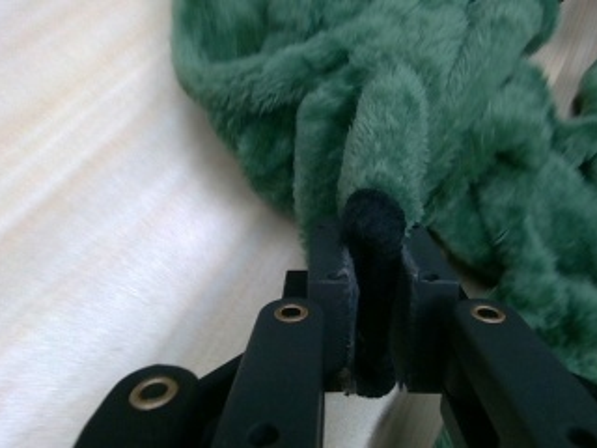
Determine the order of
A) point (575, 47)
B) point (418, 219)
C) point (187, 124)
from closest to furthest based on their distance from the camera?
1. point (418, 219)
2. point (187, 124)
3. point (575, 47)

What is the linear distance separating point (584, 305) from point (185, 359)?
0.112 meters

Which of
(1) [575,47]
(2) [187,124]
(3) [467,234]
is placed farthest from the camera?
(1) [575,47]

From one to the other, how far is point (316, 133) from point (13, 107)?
0.367 feet

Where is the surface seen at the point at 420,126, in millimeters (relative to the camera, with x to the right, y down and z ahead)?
(29, -23, 94)

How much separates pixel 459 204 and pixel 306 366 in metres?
0.082

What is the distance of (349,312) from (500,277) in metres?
0.063

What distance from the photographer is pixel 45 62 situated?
0.512ft

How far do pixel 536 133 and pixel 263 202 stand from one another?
89 millimetres

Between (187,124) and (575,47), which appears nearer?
(187,124)

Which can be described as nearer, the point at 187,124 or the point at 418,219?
the point at 418,219

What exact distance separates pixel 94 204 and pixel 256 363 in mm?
101

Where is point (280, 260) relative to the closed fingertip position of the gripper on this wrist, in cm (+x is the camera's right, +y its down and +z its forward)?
(-2.4, 0.5, 2.4)

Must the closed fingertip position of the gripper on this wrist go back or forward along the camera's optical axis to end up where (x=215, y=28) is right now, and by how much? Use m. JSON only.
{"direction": "forward", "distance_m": 0.033}

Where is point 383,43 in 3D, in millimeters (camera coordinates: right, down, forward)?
(22, -46, 103)

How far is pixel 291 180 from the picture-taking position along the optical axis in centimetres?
12.5

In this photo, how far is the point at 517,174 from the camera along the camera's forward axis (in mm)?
115

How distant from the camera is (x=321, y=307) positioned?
0.251 feet

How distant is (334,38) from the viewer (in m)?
0.105

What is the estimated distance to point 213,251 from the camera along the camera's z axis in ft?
0.444

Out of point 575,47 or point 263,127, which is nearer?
point 263,127

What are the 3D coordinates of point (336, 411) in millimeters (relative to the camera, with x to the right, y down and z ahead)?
(12, 56, 121)

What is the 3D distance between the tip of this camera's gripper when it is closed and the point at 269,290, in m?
0.037

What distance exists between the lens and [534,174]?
0.116m

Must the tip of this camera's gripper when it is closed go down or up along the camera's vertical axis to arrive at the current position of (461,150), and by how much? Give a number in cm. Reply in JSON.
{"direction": "up", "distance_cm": 2.8}

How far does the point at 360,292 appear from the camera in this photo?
0.085 m

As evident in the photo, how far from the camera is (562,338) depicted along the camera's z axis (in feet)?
0.341
